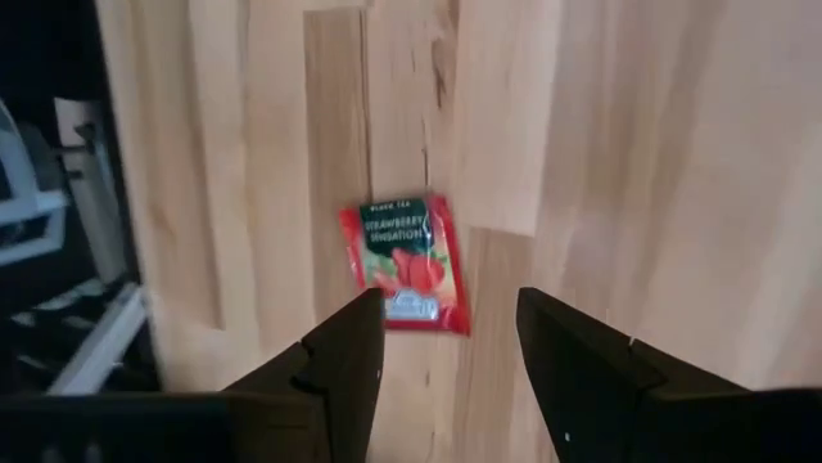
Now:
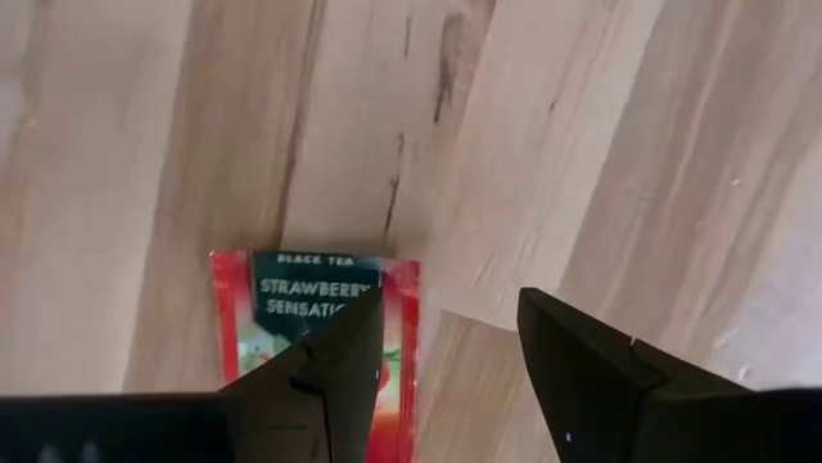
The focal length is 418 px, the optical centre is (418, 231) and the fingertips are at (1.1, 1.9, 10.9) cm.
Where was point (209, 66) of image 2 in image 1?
[319, 108]
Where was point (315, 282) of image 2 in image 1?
[392, 219]
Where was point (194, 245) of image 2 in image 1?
[330, 207]
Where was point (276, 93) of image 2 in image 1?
[353, 111]
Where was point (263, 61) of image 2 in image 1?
[343, 96]
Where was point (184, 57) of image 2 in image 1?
[307, 106]
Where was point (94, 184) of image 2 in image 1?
[281, 186]
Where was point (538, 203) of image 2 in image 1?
[511, 147]
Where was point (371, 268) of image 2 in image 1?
[421, 205]
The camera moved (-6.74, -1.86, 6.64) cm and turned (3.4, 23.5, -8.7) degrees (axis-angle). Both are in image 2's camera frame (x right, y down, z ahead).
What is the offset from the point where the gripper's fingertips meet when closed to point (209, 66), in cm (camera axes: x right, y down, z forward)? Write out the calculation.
Match in image 1: (319, 108)
Lens distortion: small
Corrected for the turn = (319, 108) rotated by (-3.4, -23.5, 8.7) degrees = (134, 83)
Parallax in x = 134 - 209 = -75 px
Pixels from centre = 134 - 418 = -284 px
Depth = (focal length * move right - pixels from centre * move ahead) / parallax = (418 * (-6.74) - (-284) * 6.64) / (-75) = (-2817.32 - (-1885.76)) / (-75) = -931.56 / (-75) = 12.4 cm
Right of the camera = (x - centre x) * depth / focal length = (209 - 418) * 12.4 / 418 = -6.2 cm
Down from the camera = (y - centre y) * depth / focal length = (66 - 231) * 12.4 / 418 = -4.9 cm
From the fingertips = (right, down, depth) - fingertips = (-6.2, -4.9, 12.4) - (1.1, 1.9, 10.9) = (-7.3, -6.8, 1.5) cm
Would the fingertips close on that exact spot? no
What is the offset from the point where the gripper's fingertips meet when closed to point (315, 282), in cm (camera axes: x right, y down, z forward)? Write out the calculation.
Match in image 1: (392, 219)
Lens distortion: small
Corrected for the turn = (392, 219) rotated by (-3.4, -23.5, 8.7) degrees = (206, 226)
Parallax in x = 206 - 315 = -109 px
Pixels from centre = 206 - 418 = -212 px
Depth = (focal length * move right - pixels from centre * move ahead) / parallax = (418 * (-6.74) - (-212) * 6.64) / (-109) = (-2817.32 - (-1407.68)) / (-109) = -1409.64 / (-109) = 12.9 cm
Right of the camera = (x - centre x) * depth / focal length = (315 - 418) * 12.9 / 418 = -3.2 cm
Down from the camera = (y - centre y) * depth / focal length = (282 - 231) * 12.9 / 418 = 1.6 cm
From the fingertips = (right, down, depth) - fingertips = (-3.2, 1.6, 12.9) - (1.1, 1.9, 10.9) = (-4.3, -0.3, 2.0) cm
Would the fingertips close on that exact spot? no
